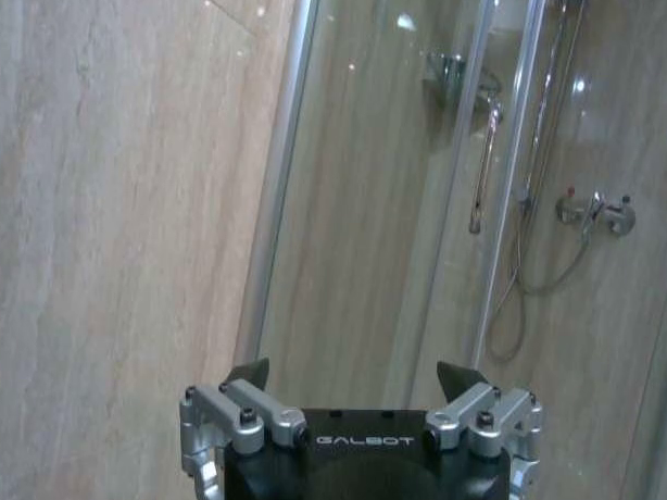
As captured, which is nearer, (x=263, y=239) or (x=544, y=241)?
(x=263, y=239)

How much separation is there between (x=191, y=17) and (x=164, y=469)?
580 mm

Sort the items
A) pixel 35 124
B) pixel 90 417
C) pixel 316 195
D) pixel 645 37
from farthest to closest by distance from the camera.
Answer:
pixel 645 37
pixel 316 195
pixel 90 417
pixel 35 124

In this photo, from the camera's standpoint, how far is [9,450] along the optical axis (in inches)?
17.49

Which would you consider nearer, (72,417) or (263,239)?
(72,417)

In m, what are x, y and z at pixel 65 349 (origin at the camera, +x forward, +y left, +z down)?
(0.475, 0.363, 0.101)

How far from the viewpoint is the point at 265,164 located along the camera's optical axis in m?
0.700

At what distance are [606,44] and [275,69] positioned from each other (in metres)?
1.041

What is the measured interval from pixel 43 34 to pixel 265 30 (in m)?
0.340

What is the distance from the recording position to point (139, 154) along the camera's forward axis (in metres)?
0.510

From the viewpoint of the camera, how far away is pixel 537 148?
1.155 meters

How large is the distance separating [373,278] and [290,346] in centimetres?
19.4

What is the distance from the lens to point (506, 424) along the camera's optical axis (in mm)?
125

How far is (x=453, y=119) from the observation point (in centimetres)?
54.5

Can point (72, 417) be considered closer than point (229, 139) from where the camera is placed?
Yes

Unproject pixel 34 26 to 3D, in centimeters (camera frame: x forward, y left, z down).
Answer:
(40.1, 34.0, -19.0)

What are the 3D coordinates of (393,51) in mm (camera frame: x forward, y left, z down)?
(613, -104, -258)

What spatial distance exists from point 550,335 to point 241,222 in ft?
3.168

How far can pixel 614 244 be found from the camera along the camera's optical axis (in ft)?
3.360

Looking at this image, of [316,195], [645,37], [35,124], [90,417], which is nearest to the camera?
[35,124]

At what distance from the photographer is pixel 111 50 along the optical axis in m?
0.463

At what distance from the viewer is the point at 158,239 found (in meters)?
0.551

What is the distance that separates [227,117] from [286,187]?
0.482 ft
